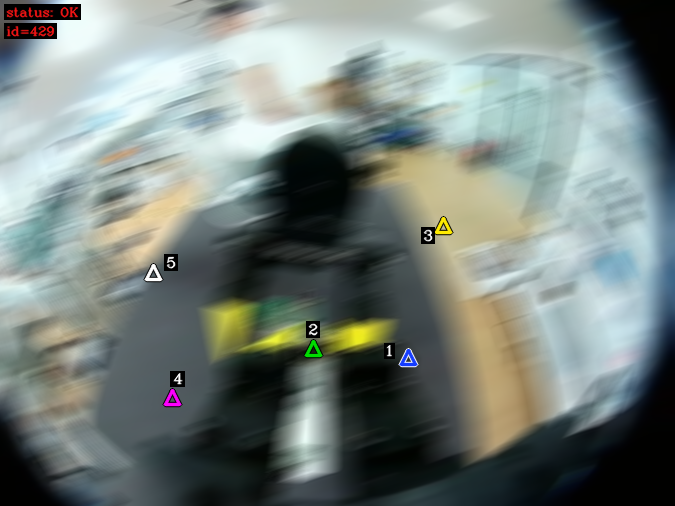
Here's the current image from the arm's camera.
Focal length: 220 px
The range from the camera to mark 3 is 177.5 cm.
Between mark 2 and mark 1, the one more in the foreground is mark 2.
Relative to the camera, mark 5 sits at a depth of 43.3 cm.
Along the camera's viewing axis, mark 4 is 22.6 cm out.
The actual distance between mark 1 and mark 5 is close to 58.0 cm.
